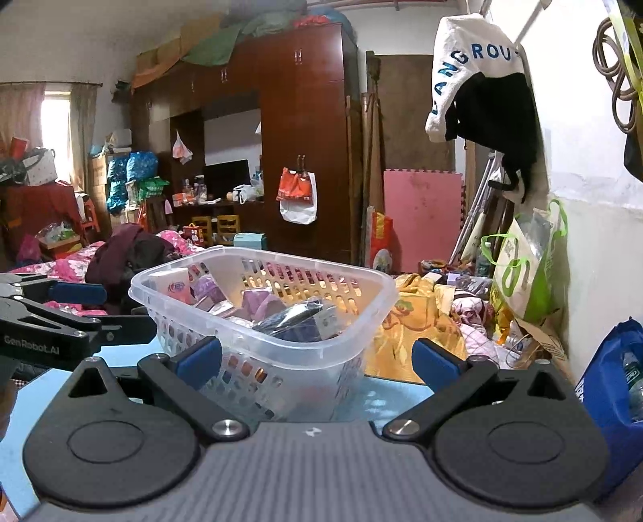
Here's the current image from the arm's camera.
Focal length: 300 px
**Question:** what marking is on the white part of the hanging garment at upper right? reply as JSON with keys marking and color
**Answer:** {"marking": "printed lettering", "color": "blue"}

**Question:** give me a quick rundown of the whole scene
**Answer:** It's a cluttered room seen over a black gripper with blue-tipped fingers. A white plastic basket holding small packages sits on a light blue surface in front. Behind it are a big brown wardrobe, piles of cloth and bags, and a black and white garment hanging on the right.

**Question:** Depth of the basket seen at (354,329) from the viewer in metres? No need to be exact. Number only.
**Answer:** 0.2

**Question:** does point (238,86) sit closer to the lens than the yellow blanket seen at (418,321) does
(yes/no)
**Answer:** No.

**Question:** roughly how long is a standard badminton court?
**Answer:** A standard badminton court is 13.4 metres long.

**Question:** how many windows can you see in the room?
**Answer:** just one

